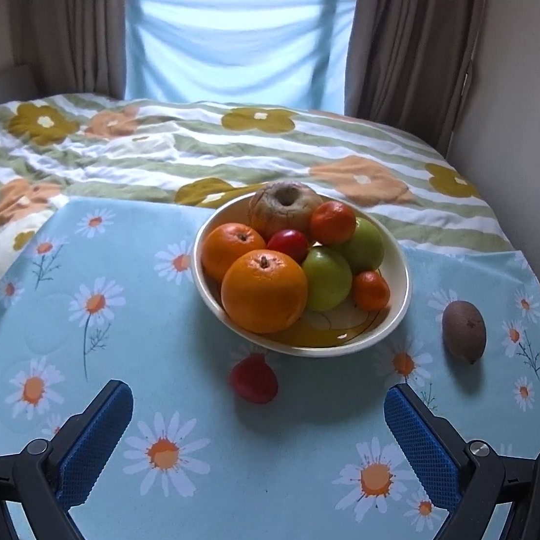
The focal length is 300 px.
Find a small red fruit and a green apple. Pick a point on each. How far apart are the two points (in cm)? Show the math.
Small red fruit: pixel (290, 242), depth ≈ 23.1 cm
Green apple: pixel (328, 271), depth ≈ 22.4 cm
Offset in the image plane ≈ 3.6 cm
Depth offset = 23.1 − 22.4 = 0.7 cm
Straight-line distance = √(offset in the image plane² + depth offset²) = √(3.6² + 0.7²) = 3.7 cm
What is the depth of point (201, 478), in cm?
17.5
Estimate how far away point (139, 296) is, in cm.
26.4
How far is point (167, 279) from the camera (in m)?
0.278
